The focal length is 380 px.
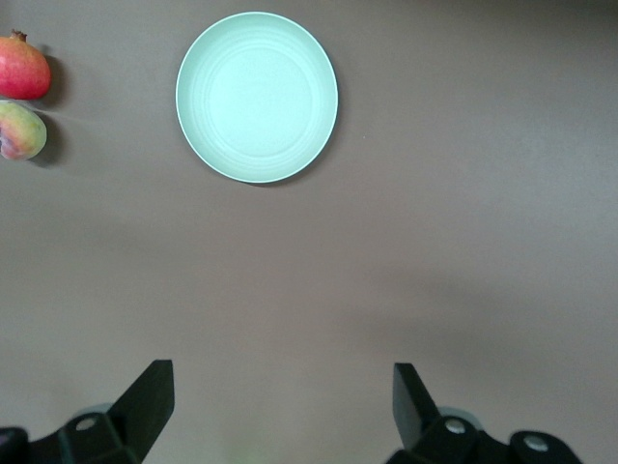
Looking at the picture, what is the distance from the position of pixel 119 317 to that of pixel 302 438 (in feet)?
1.21

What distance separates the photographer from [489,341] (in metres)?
0.58

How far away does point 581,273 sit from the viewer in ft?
1.82

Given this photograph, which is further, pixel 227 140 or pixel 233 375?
pixel 233 375

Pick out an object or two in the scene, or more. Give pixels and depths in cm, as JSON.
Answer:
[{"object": "peach", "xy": [19, 130], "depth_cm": 51.0}, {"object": "green plate", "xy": [258, 95], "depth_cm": 53.5}, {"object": "pomegranate-like fruit", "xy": [21, 68], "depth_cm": 49.4}]

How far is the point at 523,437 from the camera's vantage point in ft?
0.32

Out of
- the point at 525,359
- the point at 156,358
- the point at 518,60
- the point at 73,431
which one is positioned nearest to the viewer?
the point at 73,431

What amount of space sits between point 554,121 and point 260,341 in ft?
1.79

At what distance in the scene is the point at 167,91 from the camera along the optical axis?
54.5 cm

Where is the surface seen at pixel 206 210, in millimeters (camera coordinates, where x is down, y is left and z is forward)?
(-36, 162, 573)

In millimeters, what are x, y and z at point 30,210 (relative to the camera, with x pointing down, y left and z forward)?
(-37, 449, 591)

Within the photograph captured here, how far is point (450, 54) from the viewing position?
1.683ft

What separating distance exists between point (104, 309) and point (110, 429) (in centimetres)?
58.6

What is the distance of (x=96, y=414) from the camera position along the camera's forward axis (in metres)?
0.11

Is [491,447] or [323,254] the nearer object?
[491,447]

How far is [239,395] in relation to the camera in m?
0.63

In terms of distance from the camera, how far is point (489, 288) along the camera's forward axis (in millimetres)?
567

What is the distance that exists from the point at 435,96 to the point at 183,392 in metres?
0.62
